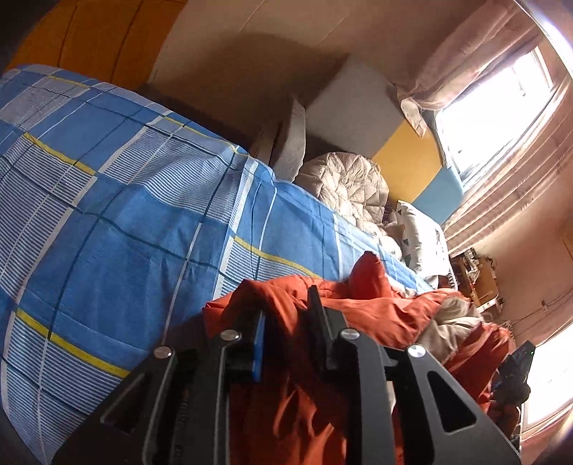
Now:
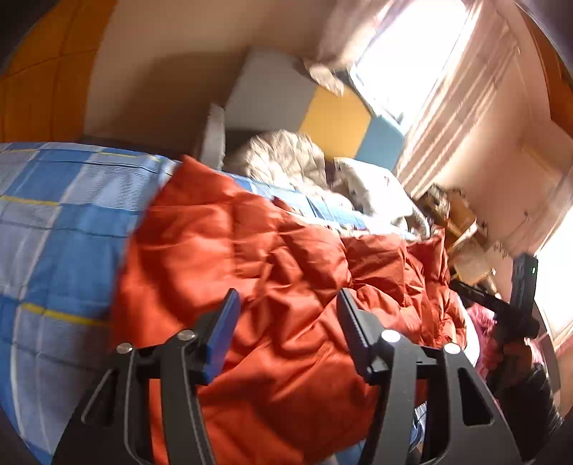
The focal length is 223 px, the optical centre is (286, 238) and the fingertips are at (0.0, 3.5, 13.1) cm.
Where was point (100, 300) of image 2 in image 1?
[135, 345]
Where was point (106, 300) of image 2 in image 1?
[143, 346]
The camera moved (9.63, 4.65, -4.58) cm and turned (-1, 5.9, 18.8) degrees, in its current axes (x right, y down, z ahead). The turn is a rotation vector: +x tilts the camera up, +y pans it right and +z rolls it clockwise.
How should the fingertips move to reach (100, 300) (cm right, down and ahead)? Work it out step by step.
Match in image 1: (135, 345)
Lens distortion: too large to triangulate
Depth by eye ~ 15.8 cm
Right of the camera ~ -18.8 cm
Down from the camera ~ 6.4 cm
Offset = (right, down, depth) - fingertips = (-18.8, 6.4, 15.8) - (0.0, 3.5, 13.1) = (-18.8, 2.9, 2.7) cm
Between the fingers? no
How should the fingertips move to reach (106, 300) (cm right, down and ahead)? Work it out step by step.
Match in image 1: (143, 346)
Lens distortion: too large to triangulate
Depth by eye ~ 16.1 cm
Right of the camera ~ -18.1 cm
Down from the camera ~ 6.3 cm
Offset = (right, down, depth) - fingertips = (-18.1, 6.3, 16.1) - (0.0, 3.5, 13.1) = (-18.1, 2.8, 3.0) cm
Between the fingers? no
